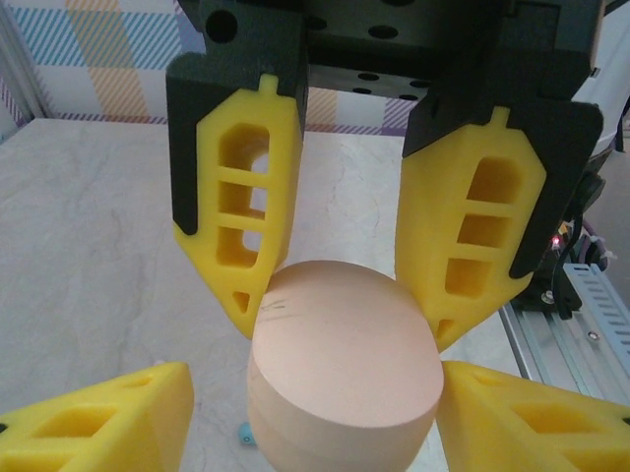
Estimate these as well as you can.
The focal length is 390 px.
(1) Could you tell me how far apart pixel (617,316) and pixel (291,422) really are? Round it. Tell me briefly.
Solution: Roughly 46 centimeters.
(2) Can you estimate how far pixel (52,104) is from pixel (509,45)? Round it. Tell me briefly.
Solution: Around 86 centimeters, point to point.
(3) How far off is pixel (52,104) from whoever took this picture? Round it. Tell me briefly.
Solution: That's 72 centimeters.
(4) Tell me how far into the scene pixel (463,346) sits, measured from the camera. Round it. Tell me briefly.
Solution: 36 centimeters.
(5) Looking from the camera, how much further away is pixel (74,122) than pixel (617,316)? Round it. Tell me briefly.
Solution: Roughly 28 centimeters farther from the camera.
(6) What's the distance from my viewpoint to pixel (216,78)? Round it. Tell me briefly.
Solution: Approximately 7 centimeters.
